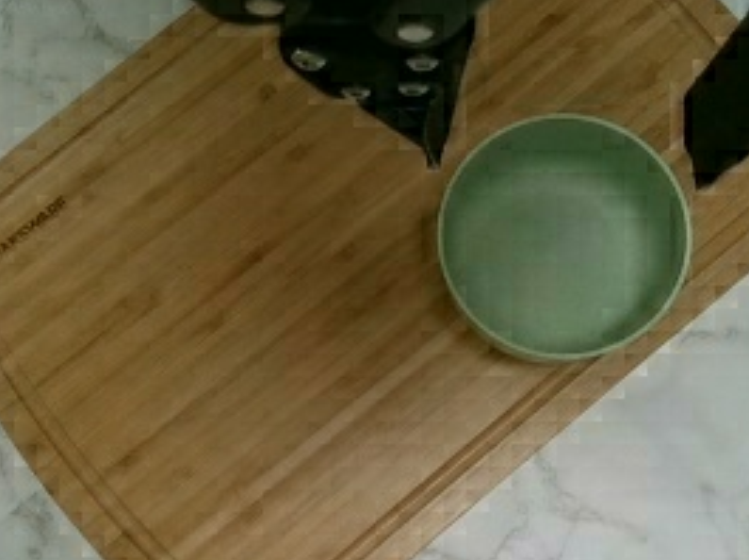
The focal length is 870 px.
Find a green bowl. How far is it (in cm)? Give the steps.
Pixel: (563, 236)
Edge pixels: (509, 126), (619, 346)
Size in the image = √((619 − 509)² + (346 − 126)²) = 246 px
Real size ≈ 11.6 cm
Distance from the camera = focal length × real size / size in the image = 870 × 11.6 / 246 = 41.0 cm
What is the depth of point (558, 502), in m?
0.441
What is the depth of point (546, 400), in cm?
44.0
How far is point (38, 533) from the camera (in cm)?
44.8
